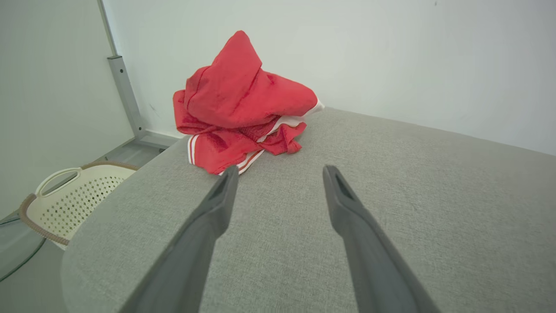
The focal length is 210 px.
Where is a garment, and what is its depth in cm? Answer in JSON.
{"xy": [242, 108], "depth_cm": 26.0}
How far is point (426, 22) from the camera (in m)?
0.475
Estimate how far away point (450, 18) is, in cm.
45.9
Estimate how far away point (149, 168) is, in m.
0.300
